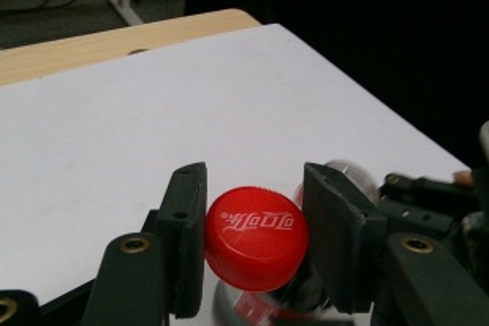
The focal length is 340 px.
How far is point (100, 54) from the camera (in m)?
0.454
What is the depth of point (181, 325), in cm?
26.2
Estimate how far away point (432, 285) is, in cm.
6.1
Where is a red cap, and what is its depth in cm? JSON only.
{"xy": [255, 220], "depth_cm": 9.8}
